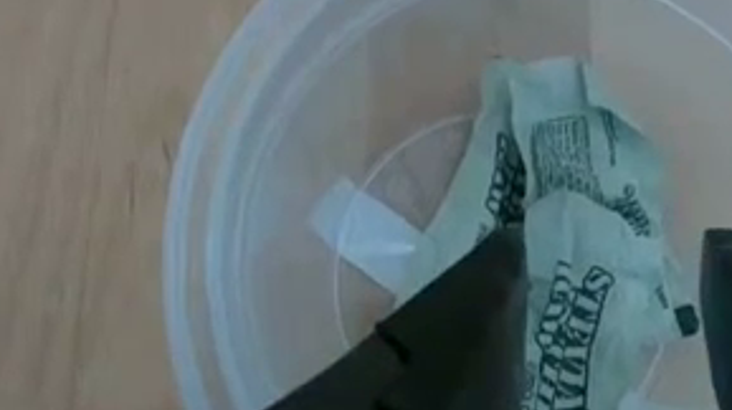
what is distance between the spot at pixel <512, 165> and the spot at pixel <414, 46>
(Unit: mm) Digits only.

35

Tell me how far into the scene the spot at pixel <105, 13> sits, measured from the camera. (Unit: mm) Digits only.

163

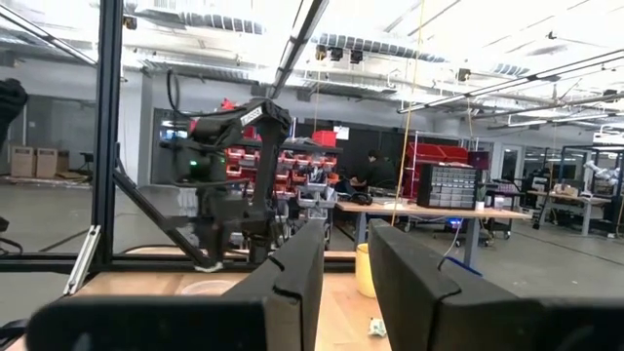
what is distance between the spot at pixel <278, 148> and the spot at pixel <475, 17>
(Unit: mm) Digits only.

3974

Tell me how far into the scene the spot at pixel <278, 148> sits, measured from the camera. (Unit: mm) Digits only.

817

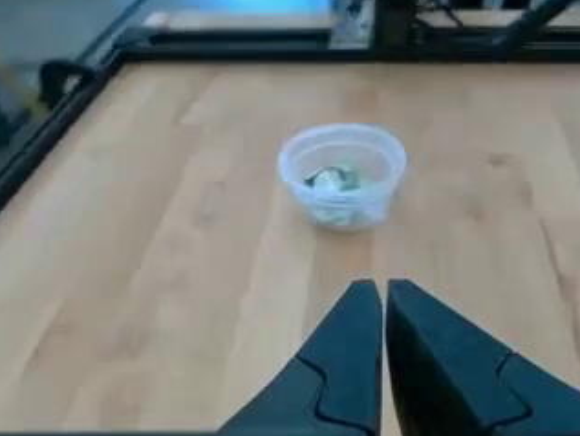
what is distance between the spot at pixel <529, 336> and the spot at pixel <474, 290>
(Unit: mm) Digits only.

53

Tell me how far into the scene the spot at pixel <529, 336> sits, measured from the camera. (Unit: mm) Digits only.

398

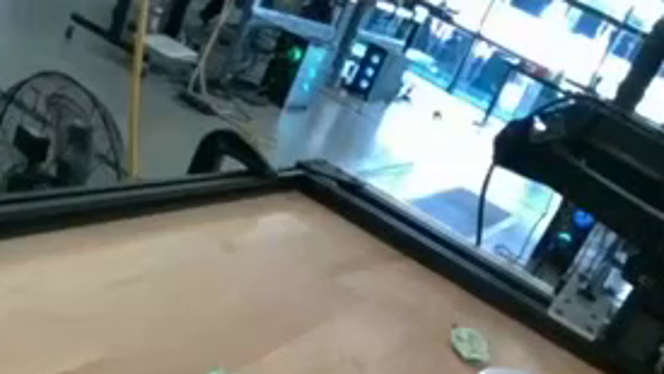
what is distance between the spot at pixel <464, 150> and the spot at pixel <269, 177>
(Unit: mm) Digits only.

4309

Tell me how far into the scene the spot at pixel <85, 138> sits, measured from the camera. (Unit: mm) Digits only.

1824

